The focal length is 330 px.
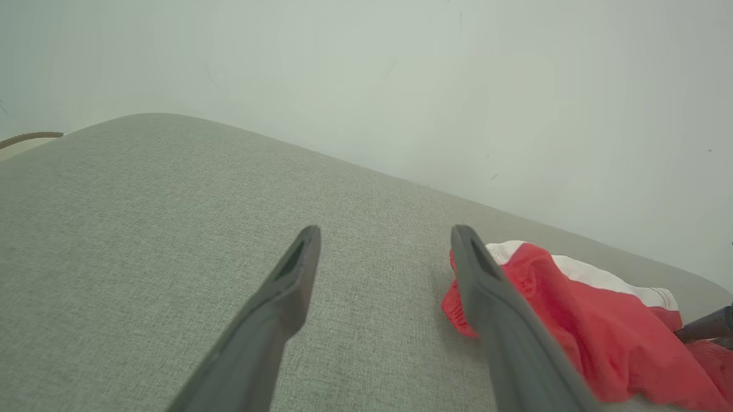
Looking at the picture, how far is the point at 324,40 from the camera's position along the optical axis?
0.58 m

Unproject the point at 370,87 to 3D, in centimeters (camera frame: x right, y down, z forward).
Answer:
(0.8, -21.4, 61.0)

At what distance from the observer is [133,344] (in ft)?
0.61

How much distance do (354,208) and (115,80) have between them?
60.2cm

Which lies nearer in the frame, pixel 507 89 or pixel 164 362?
pixel 164 362

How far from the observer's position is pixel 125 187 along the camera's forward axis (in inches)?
11.75

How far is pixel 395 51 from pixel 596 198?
507mm

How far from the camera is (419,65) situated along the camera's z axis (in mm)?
585

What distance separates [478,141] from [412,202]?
0.30 meters

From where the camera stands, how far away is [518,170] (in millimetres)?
655

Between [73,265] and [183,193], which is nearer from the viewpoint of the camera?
[73,265]

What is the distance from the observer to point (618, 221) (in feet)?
2.24

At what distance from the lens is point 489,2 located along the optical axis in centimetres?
53.3

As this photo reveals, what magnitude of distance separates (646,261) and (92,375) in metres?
0.68

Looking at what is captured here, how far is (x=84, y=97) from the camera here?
669mm

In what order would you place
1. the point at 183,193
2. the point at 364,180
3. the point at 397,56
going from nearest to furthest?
the point at 183,193 → the point at 364,180 → the point at 397,56

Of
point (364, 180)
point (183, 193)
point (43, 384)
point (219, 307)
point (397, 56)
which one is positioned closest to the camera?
point (43, 384)

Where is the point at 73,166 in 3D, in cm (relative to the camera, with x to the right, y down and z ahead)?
(-27.5, -3.7, 31.5)

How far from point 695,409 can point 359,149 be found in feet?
1.93

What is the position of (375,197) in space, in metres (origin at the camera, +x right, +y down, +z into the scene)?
(0.011, -0.010, 0.392)

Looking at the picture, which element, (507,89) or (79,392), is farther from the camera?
(507,89)

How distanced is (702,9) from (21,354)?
90.2cm

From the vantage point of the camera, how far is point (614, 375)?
229 mm
